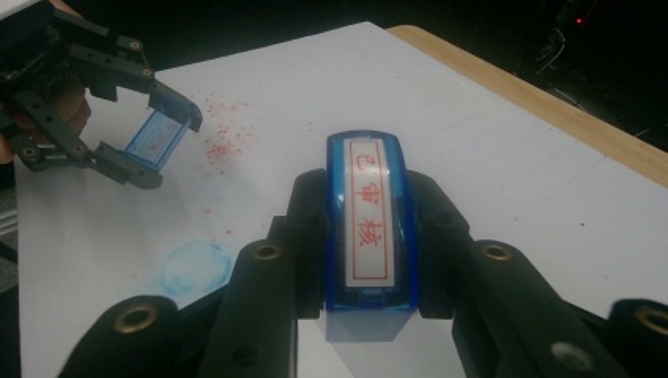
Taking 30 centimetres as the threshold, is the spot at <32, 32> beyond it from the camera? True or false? false
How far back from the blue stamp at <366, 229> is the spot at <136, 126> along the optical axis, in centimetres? The spot at <136, 126> is farther by 27.0 centimetres.
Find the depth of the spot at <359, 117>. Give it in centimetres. 37.9 centimetres.
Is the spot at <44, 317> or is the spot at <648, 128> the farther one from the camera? That would be the spot at <648, 128>.
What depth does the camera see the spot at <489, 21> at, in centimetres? 131.7 centimetres, roughly.
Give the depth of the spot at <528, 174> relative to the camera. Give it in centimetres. About 32.5 centimetres.
